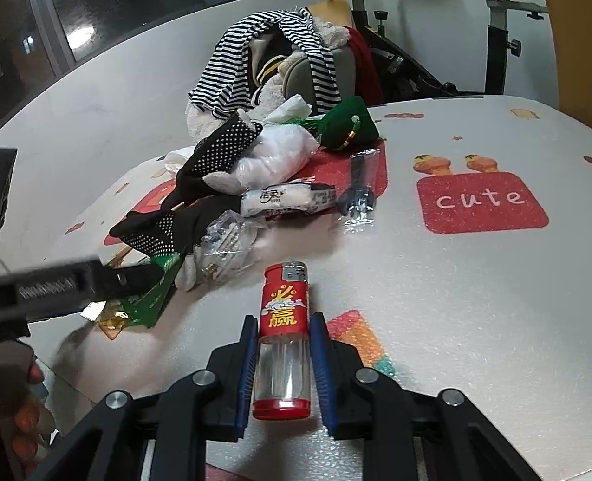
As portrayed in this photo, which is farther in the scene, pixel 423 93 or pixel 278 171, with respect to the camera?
pixel 423 93

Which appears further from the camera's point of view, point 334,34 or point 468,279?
point 334,34

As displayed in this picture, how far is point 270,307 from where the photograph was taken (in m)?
0.131

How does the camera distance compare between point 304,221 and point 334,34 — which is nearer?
point 304,221

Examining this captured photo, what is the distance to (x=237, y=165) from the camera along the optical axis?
0.742 feet

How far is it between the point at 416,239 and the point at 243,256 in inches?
4.37

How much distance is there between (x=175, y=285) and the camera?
186 mm

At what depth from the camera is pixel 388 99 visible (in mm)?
948

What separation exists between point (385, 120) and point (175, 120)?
38.62 inches

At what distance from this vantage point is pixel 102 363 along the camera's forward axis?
0.518 ft

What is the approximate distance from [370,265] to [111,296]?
151 millimetres

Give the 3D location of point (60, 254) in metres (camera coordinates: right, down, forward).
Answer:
(-0.427, 0.019, 0.390)

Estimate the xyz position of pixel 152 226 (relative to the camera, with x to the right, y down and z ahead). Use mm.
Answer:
(-114, -12, 207)

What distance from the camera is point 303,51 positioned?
2.103ft

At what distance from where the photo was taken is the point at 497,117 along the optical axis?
11.39 inches

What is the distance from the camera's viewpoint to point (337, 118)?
0.924 feet

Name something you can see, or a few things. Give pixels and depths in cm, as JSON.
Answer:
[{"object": "red lighter", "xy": [285, 341], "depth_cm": 11.8}]

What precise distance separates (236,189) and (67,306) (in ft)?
0.475
